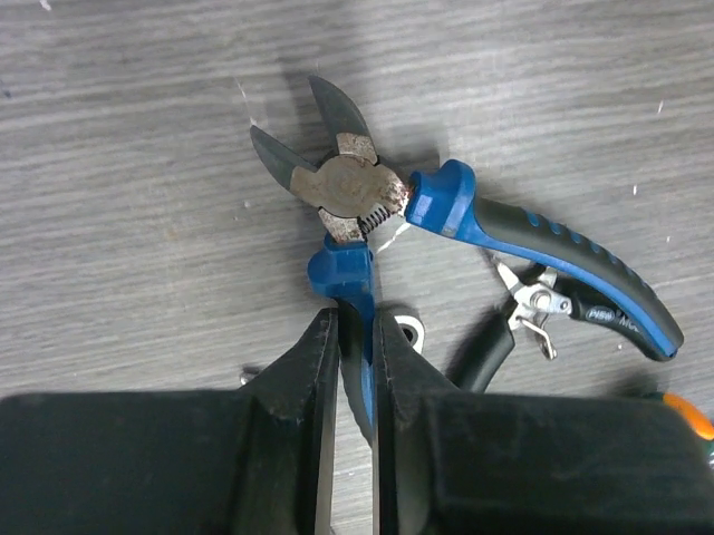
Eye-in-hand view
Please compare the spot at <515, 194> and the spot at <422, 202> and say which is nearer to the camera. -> the spot at <422, 202>
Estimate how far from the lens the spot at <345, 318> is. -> about 134 mm
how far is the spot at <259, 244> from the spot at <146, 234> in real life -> about 34 mm
